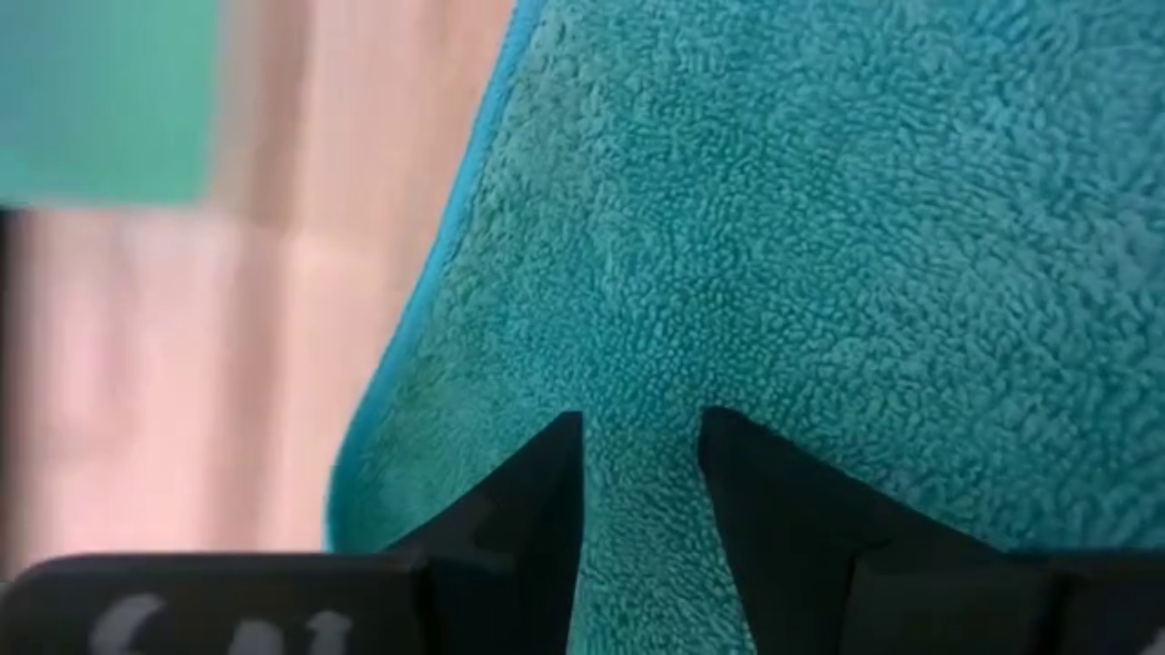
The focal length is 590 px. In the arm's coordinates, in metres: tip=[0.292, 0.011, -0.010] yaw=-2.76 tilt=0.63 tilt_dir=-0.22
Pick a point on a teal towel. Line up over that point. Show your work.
Teal towel: pixel (641, 463)
Where the gripper would land: (642, 435)
Error right in the image ~ -0.001 m
Error up in the image ~ -0.005 m
Image right, in the arm's axes = (cos(yaw), sin(yaw)) = (cos(-2.76), sin(-2.76)) = (-0.928, -0.372)
Image up, in the arm's axes = (-sin(yaw), cos(yaw)) = (0.372, -0.928)
Move = error right * image right + error up * image up = -0.001 * (-0.928, -0.372) + (-0.005) * (0.372, -0.928) = (-0.001, 0.005) m
Goal = tip + move = (0.292, 0.011) + (-0.001, 0.005) = (0.291, 0.016) m
Length of the move = sqrt((-0.001)**2 + 0.005**2) = 0.005 m
Already lined up (within 0.02 m)? 0.005 < 0.02, so yes
